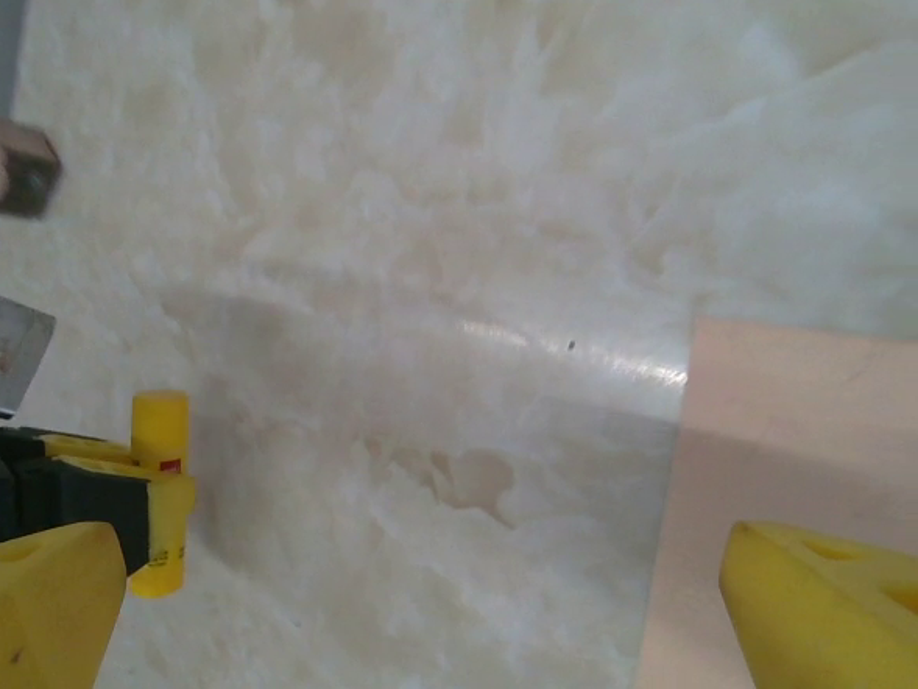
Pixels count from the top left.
So that the arms' paths don't cross, which object should the left-hand arm in the image handle, the envelope located at (794, 426) or the glue stick located at (159, 424)?
=> The glue stick
Measuring sideways from the glue stick located at (159, 424), which edge of the frame, left or right, could a ruler reach only in the longest distance?
=> Right
